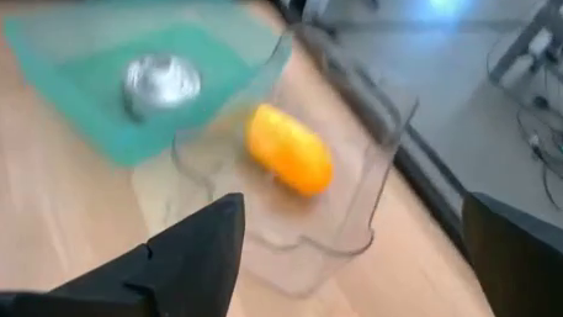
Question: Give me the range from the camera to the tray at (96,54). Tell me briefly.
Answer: About 0.49 meters from the camera.

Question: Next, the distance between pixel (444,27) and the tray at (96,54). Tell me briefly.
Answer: roughly 2.91 meters

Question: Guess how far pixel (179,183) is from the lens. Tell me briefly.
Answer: The depth is 0.41 meters.

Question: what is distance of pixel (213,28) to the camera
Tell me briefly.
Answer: Its depth is about 0.57 meters.

